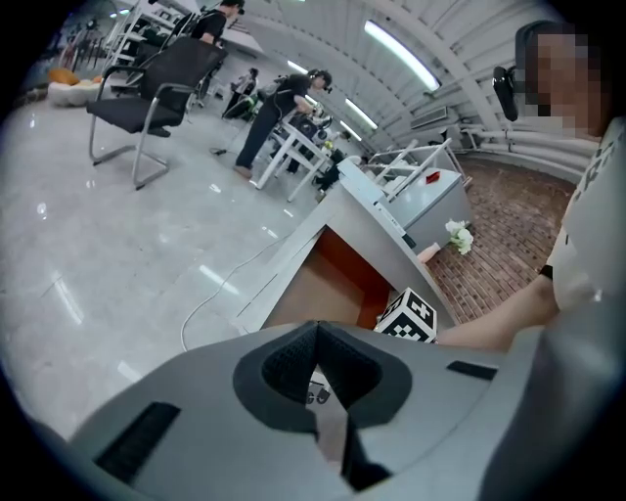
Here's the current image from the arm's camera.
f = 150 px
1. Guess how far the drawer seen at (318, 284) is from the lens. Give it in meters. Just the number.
0.412
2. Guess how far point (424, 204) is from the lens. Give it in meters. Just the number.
1.108
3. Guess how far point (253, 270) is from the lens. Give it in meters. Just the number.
0.903
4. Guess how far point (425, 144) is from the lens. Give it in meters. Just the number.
2.328
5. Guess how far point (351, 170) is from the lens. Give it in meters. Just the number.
0.571
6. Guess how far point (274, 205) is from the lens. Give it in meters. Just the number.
1.639
